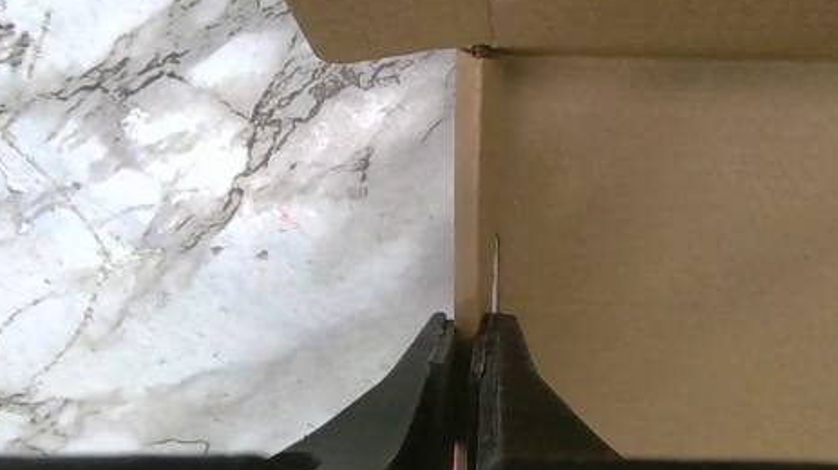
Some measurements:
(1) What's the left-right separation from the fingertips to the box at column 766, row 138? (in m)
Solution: 0.061 m right
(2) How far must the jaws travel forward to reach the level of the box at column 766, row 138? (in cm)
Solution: 2.9 cm
